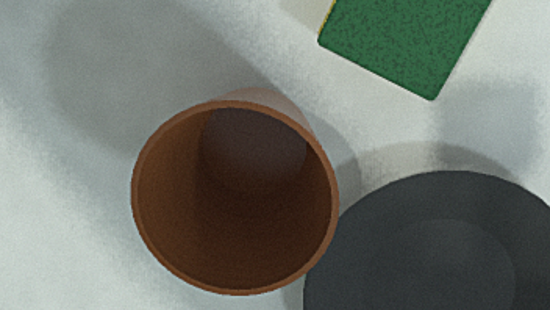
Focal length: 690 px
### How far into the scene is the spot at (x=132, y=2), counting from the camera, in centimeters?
approx. 34.9 centimeters

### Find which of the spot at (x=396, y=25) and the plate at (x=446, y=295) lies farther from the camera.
the plate at (x=446, y=295)

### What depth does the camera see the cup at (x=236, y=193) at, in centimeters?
approx. 36.9 centimeters

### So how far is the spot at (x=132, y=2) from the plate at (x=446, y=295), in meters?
approx. 0.230 meters

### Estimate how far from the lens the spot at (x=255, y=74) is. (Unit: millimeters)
approx. 355 millimeters

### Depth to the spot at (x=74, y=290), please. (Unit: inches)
approx. 15.8 inches

